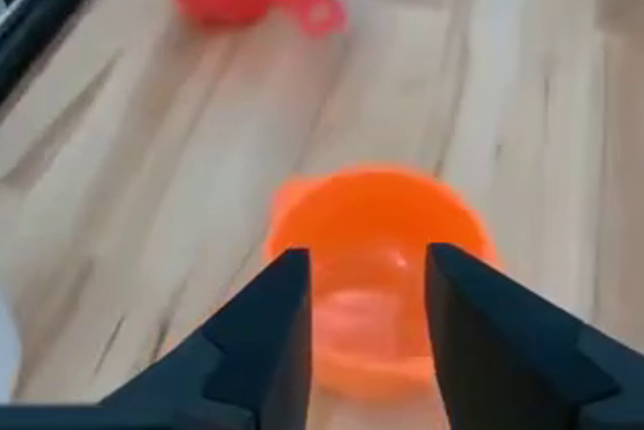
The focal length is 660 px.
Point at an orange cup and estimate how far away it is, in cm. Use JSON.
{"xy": [365, 215], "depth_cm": 27.8}
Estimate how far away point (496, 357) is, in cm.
7.6
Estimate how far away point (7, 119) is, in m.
0.375
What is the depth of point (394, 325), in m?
0.281
